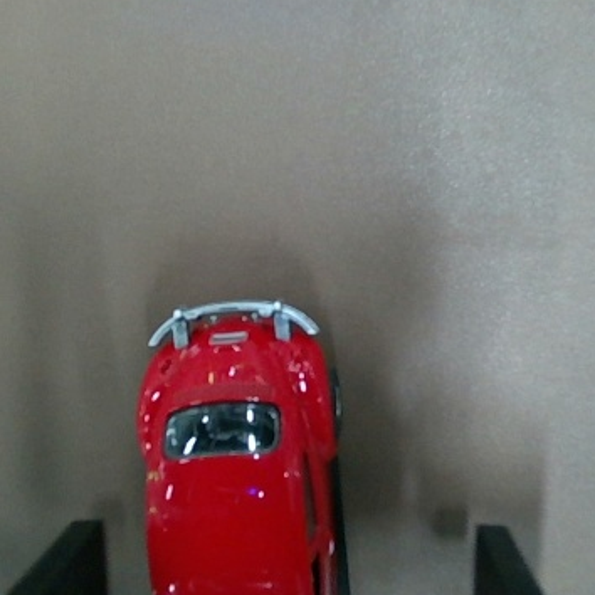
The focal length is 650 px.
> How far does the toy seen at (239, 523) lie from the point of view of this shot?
128 millimeters
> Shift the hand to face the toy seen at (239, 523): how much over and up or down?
left: 9 millimeters; up: 21 millimeters
